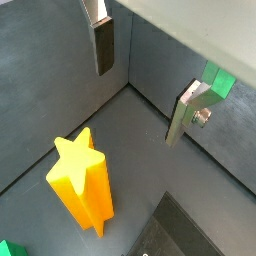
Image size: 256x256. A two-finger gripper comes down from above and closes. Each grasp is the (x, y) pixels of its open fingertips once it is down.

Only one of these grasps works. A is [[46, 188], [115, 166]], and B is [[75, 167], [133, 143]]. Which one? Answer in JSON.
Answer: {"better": "A", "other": "finger_hits_object"}

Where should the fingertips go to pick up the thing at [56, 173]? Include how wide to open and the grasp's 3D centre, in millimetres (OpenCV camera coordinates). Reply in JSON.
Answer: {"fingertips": [[46, 201], [111, 156]], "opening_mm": 75, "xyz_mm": [-48, 40, 169]}

